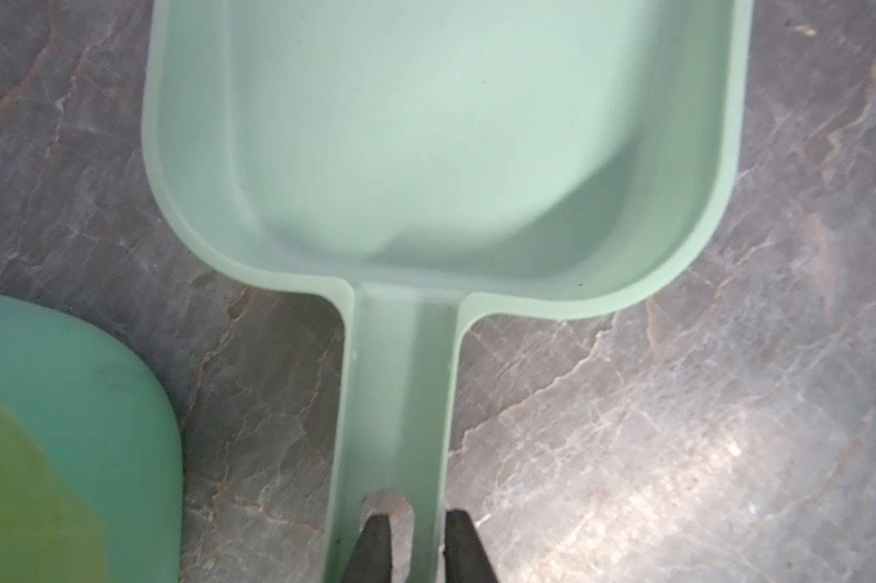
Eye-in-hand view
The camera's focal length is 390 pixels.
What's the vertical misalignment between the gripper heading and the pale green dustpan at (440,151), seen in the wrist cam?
A correction of 7.6cm up.

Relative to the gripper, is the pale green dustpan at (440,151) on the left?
nope

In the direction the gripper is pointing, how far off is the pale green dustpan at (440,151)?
I'd say 6.7cm.

